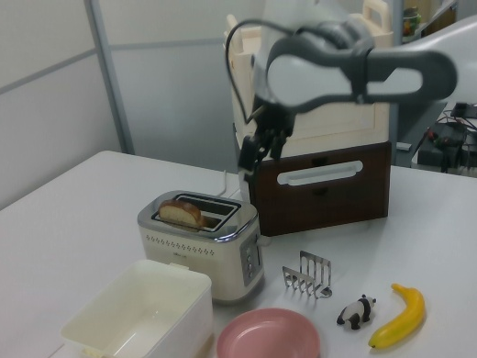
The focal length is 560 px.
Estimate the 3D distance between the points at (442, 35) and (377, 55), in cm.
7.7
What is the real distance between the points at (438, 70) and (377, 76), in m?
0.072
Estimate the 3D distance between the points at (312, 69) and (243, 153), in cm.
26.2
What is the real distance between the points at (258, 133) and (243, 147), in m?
0.037
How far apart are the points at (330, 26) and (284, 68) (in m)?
0.116
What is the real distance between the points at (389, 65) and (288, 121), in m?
0.291
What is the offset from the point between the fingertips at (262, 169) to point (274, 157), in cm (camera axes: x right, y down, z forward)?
2.3, -2.5, 2.7
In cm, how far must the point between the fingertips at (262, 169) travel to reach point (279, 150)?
5.0
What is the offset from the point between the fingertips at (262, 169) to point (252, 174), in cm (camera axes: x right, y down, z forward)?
-1.8, 1.4, -5.1
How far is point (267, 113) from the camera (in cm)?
91.8
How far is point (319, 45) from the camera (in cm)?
73.8
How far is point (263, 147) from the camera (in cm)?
97.2
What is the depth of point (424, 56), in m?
0.644
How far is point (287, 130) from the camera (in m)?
1.049
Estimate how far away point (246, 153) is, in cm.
94.4
